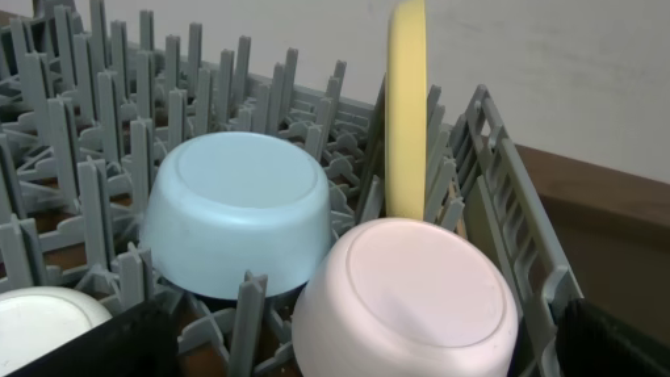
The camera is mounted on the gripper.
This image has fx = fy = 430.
* **farther from lens, the spot at pixel (386, 172) or the spot at pixel (113, 359):** spot at pixel (386, 172)
* **the spot at pixel (536, 375) → the spot at pixel (181, 364) length (millimeters):** 194
* **depth reading for the spot at pixel (545, 217) (millimeters):** 270
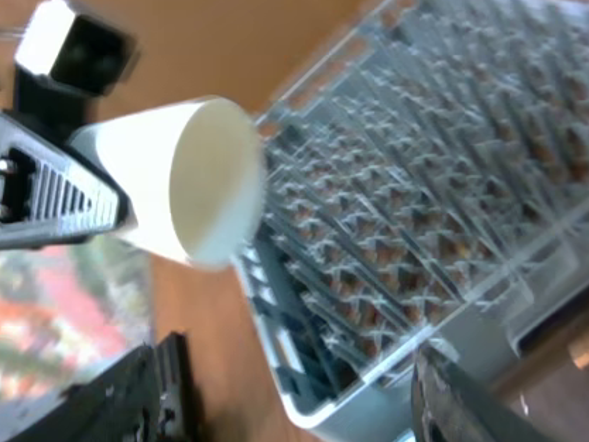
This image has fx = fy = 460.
* **farther from lens, the spot at pixel (533, 393) or the spot at pixel (20, 95):** spot at pixel (533, 393)
* **the spot at pixel (533, 393) → the spot at pixel (20, 95) length (millimeters):** 406
* **depth reading for the spot at pixel (75, 171) (millimeters):** 190
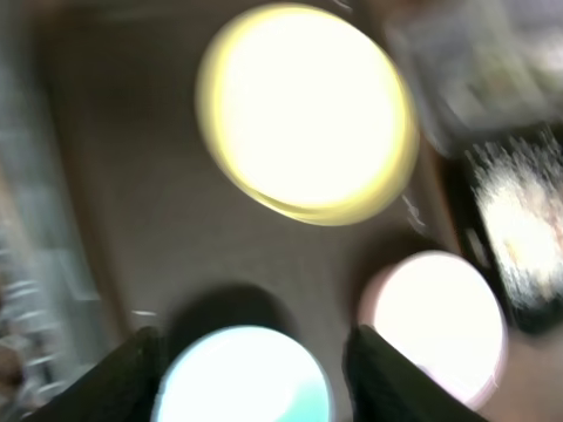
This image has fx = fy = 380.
* **farther from lens, the spot at pixel (556, 21) or the spot at pixel (202, 29):** spot at pixel (556, 21)
* **the spot at pixel (121, 101) → the spot at pixel (556, 21) length (millimeters):** 469
* **depth reading for the spot at pixel (212, 365) (millimeters):** 293
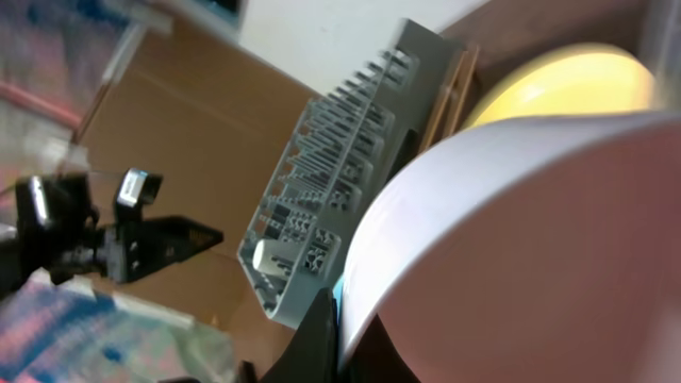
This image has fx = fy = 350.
* **farther from lens, the spot at pixel (533, 287) or the spot at pixel (219, 352):** spot at pixel (219, 352)
* **the spot at pixel (410, 206) → the spot at pixel (127, 206) length (millimeters):** 424
* **depth reading for the spot at pixel (385, 33) (millimeters):** 704
